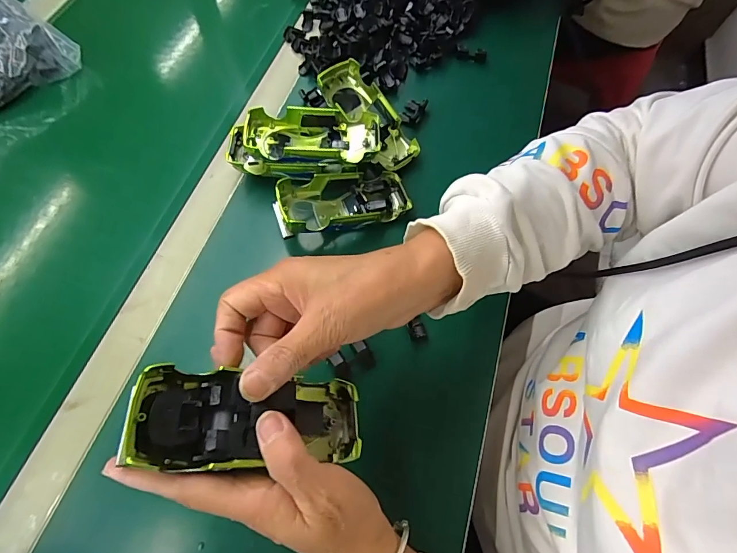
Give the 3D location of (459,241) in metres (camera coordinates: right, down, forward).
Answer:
(0.056, -0.022, 0.248)

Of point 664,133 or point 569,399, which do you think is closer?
point 664,133

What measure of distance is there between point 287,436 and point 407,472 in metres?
0.183

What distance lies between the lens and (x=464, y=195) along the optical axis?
0.910ft

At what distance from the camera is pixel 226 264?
1.323ft

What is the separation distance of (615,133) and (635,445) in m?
0.208

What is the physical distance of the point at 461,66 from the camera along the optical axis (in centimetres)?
50.7

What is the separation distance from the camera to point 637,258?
281mm

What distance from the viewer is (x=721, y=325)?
0.186 m

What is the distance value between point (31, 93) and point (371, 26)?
0.417 m

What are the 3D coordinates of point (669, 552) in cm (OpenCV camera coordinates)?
(14.0, 12.8, 18.5)

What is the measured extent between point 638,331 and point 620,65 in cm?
112.3

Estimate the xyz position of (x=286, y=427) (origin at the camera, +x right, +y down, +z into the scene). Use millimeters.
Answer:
(-45, 83, 219)

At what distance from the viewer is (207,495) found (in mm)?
206

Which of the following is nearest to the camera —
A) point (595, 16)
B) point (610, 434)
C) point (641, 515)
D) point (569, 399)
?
point (641, 515)

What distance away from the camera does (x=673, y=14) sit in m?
0.912

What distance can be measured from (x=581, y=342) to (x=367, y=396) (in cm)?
19.4

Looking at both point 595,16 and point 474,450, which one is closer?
point 474,450

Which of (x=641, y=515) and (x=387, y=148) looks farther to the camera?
(x=387, y=148)

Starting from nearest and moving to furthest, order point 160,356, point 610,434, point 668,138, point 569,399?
point 610,434, point 668,138, point 569,399, point 160,356

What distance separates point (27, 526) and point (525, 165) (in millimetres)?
453

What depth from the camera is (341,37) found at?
488mm

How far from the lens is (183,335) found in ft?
1.221
